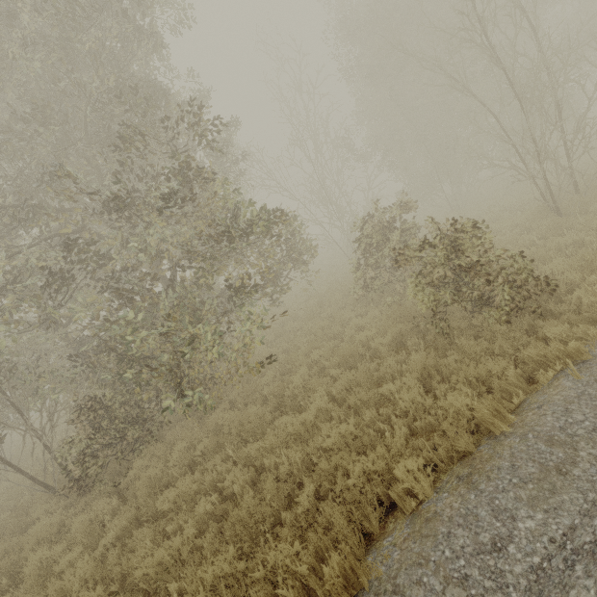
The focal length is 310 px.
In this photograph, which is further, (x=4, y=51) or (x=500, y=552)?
(x=4, y=51)

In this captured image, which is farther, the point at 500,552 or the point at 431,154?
the point at 431,154

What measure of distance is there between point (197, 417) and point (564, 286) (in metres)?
9.65

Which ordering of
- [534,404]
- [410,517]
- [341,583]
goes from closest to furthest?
[341,583], [410,517], [534,404]

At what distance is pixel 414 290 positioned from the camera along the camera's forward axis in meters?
6.48

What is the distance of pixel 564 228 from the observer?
8.84m

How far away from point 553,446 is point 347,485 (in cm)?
249

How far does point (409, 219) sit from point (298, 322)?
1496 cm

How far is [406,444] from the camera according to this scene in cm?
492

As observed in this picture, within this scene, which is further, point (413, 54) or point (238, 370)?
point (413, 54)

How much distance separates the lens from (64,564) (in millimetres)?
5622

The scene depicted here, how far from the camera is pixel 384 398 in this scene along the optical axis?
6241mm

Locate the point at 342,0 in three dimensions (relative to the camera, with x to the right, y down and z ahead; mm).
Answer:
(2773, -18772, 19150)

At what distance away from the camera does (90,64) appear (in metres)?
8.48

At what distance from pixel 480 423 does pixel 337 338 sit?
19.3 feet

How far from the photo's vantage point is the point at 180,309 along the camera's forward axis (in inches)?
289

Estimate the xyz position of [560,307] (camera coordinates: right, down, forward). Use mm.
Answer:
(5000, 173, 5835)

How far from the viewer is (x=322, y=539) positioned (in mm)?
3644

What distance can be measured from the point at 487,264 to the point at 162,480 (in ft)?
27.1

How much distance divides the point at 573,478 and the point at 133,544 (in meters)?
6.64

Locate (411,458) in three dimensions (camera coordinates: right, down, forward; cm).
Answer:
(150, 213, 411)

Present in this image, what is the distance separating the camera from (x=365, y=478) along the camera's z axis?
14.1 feet

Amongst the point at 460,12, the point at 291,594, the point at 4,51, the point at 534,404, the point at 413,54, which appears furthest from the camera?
the point at 413,54
